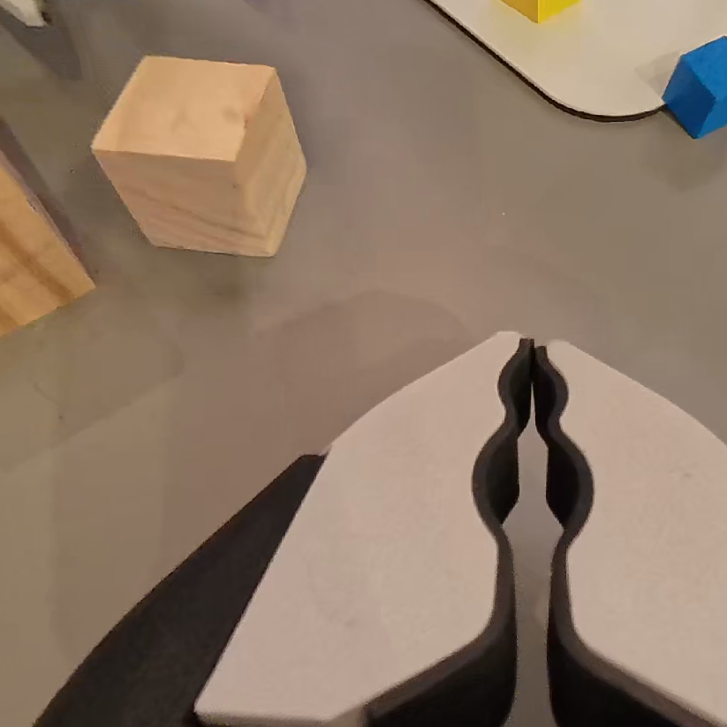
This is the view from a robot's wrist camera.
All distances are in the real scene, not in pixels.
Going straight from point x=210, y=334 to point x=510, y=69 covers 146 millimeters.
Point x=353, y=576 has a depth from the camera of 80 millimeters.
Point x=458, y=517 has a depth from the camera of 85 millimeters.
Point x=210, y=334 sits 220 millimeters from the camera.
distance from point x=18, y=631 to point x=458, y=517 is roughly 137 millimeters
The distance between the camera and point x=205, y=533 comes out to 187 millimeters.
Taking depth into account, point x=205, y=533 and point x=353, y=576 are 114 millimeters apart.
